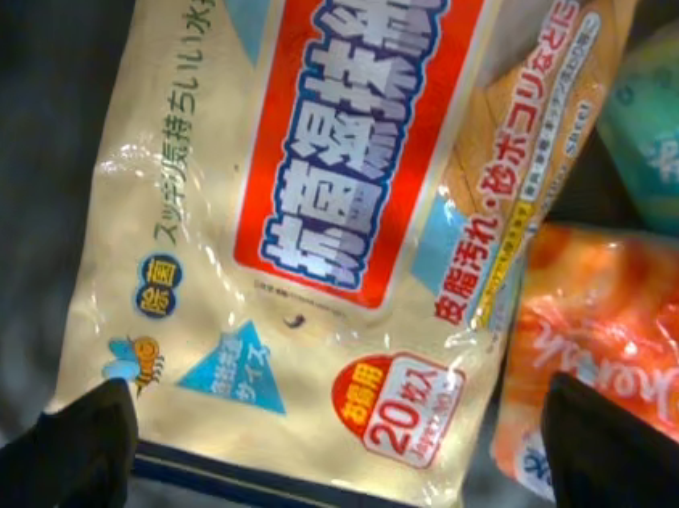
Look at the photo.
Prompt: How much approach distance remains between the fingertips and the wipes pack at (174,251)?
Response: 0.052 meters

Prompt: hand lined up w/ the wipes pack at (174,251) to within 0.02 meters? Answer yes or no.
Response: no

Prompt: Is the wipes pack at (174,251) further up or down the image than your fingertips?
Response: up

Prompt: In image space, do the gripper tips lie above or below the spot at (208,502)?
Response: above

